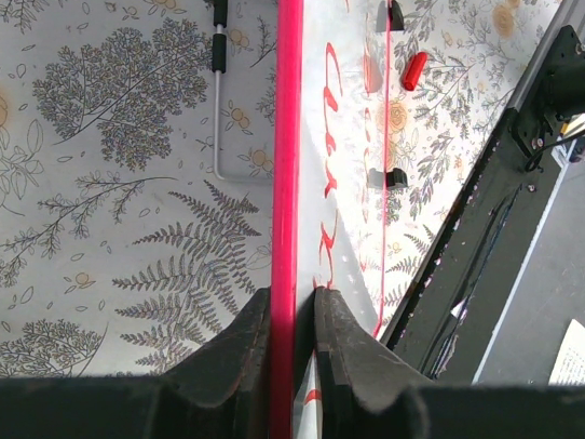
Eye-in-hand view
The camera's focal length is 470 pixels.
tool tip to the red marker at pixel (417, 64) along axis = 13.5 in.
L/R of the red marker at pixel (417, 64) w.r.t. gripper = Right.
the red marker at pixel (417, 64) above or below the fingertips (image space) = Above.
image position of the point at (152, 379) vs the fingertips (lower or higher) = Lower.
